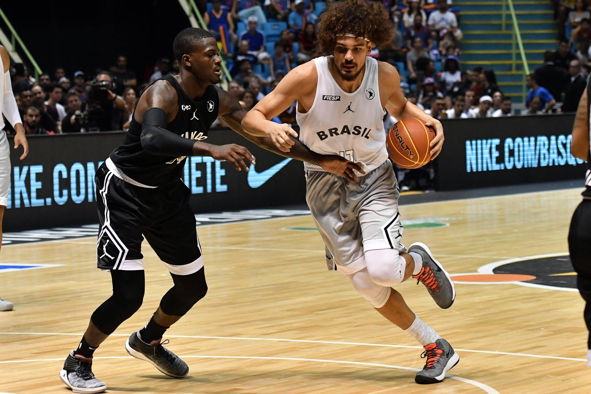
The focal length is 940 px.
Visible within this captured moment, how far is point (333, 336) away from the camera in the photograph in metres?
5.90

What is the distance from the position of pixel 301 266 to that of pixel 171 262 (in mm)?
4048

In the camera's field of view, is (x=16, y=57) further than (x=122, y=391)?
Yes

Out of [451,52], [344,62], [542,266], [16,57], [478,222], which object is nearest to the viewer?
[344,62]

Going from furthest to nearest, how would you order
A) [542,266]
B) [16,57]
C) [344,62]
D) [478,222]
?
[16,57] → [478,222] → [542,266] → [344,62]

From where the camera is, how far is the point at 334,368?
5.08 metres

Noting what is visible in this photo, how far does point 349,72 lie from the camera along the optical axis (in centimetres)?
470

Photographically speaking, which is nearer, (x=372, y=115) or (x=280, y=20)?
(x=372, y=115)

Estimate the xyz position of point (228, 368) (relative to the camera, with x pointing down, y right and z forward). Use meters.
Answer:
(0.94, -0.37, 5.15)

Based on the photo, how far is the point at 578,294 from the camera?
277 inches

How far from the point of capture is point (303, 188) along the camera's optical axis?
47.0 feet

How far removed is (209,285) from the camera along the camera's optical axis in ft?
26.0

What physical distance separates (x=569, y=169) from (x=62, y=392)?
45.2 feet

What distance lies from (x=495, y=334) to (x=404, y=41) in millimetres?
15194

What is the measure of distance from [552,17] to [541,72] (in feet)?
14.6

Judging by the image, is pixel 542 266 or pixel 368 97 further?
pixel 542 266

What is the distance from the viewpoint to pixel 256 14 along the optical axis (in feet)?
62.3

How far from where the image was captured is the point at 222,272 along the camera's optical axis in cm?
857

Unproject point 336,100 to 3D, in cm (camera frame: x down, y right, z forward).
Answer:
(-49, 21, 477)

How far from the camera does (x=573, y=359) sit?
5102mm

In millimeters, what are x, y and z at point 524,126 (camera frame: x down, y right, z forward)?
(-1204, 3941, 16125)

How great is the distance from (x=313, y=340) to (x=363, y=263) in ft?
3.75

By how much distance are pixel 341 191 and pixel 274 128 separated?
658 mm
